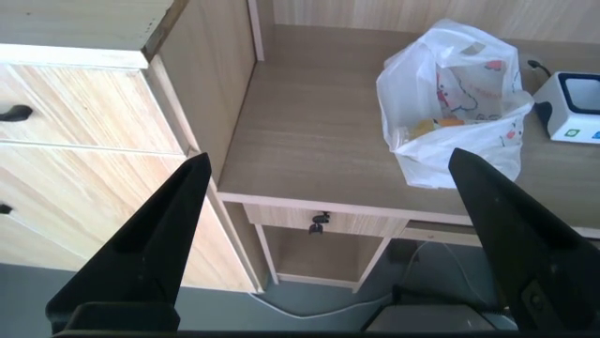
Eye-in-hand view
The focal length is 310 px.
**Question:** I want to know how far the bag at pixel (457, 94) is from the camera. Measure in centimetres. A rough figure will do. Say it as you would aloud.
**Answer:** fifty-nine centimetres

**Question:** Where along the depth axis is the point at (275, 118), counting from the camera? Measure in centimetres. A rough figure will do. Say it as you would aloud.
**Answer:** fifty-six centimetres

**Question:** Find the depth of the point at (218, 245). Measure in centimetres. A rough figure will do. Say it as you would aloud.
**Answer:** sixty-four centimetres

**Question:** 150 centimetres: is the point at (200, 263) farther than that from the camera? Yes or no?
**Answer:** no

